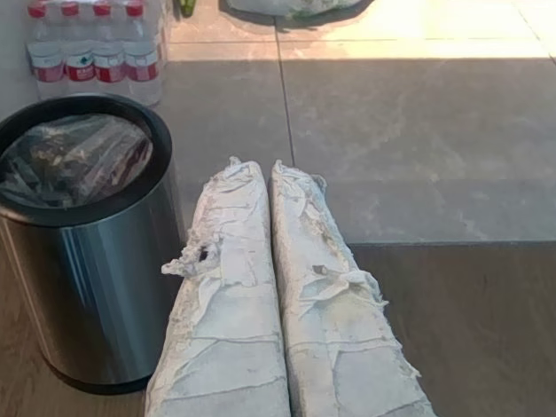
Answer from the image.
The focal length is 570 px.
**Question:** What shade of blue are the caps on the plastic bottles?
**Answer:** They're red, not blue

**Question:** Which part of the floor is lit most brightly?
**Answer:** The strip near the top

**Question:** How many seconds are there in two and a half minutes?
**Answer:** 150 seconds

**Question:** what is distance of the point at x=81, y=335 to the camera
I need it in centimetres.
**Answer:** 64.5 cm.

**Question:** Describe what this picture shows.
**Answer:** Two white, tattered gripper fingers point across a floor, with a metallic bin on the left and a group of plastic bottles behind it.

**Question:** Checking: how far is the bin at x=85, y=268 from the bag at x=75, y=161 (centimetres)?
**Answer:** 13.2 cm.

